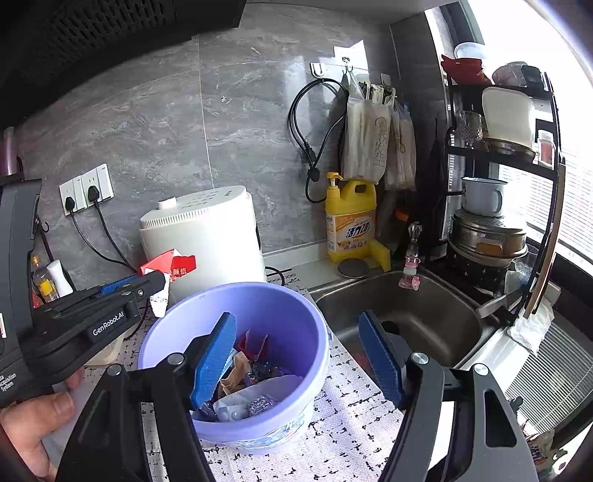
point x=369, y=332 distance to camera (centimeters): 10.4
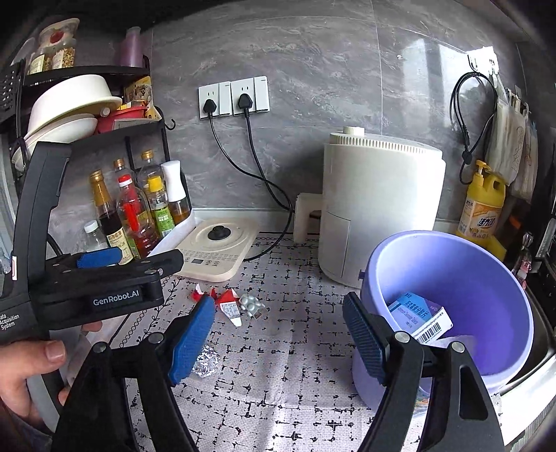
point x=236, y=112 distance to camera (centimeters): 43.4
